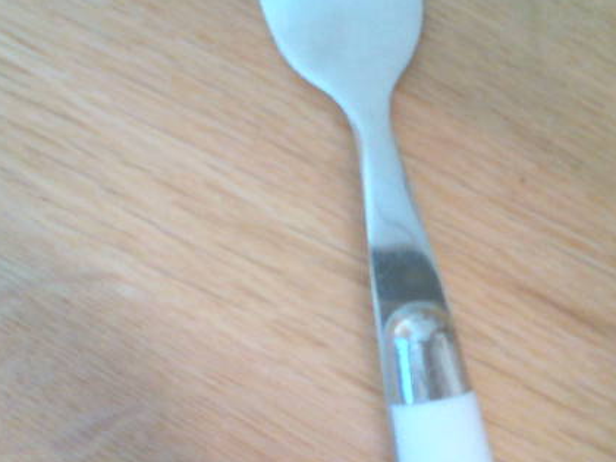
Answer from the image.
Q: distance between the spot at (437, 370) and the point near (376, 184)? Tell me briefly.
Looks like 0.031 meters.
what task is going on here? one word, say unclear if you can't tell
Unclear
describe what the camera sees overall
A metal utensil with a white handle lies on a light brown wood-grain surface. The top of its head and the end of its handle are cut off by the frame, so it's not clear whether it's a fork or a spoon. Nothing else is in view.
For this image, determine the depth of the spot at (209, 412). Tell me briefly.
Roughly 0.145 meters.
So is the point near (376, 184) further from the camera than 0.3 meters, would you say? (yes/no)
No
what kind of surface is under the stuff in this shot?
It's a light brown wood-grain surface.
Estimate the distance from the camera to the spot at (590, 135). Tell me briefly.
Somewhere near 0.148 meters.
